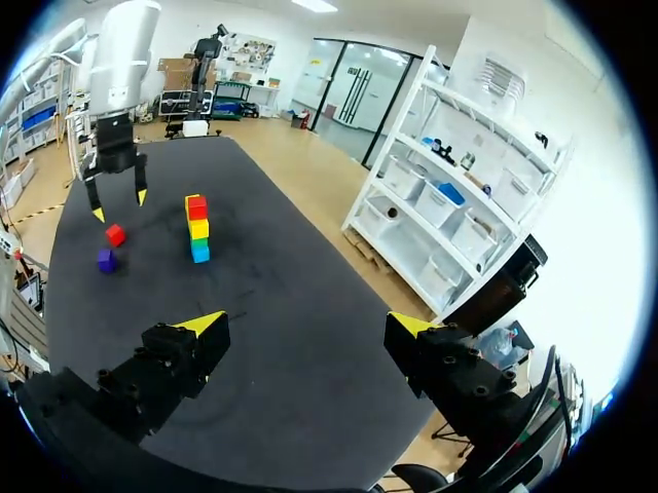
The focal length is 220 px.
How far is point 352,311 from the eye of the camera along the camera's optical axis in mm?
415

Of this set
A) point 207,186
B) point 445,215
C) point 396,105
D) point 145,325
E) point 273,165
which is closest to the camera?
point 145,325

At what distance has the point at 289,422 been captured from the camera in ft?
0.736

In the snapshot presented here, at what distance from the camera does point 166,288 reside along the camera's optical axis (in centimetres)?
30.8

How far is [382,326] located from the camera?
0.411m

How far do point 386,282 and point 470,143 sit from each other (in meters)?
1.333

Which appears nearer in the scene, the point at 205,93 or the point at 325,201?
the point at 325,201

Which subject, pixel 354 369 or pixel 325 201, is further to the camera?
pixel 325 201

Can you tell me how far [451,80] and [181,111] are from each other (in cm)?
332.4

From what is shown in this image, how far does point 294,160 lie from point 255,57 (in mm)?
2371

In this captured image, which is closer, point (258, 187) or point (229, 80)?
point (258, 187)

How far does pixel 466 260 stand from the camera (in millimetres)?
1147

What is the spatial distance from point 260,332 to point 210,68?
3.724 metres

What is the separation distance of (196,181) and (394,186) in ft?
4.279

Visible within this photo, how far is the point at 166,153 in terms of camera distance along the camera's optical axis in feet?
1.995

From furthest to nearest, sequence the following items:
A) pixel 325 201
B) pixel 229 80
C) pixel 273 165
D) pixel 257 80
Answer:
pixel 257 80 → pixel 229 80 → pixel 273 165 → pixel 325 201

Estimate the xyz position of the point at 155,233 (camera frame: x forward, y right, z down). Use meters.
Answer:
(0.375, -0.341, -0.012)

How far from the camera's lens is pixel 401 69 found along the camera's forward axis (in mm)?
2325

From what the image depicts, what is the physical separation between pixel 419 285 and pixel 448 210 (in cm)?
60.2

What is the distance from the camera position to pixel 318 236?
0.552 meters

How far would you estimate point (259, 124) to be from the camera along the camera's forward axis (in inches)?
134.26

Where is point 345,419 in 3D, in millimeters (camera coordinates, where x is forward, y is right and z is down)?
(248, 48, 279)

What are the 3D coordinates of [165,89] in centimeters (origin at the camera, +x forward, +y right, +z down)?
(209.1, -226.5, -226.3)
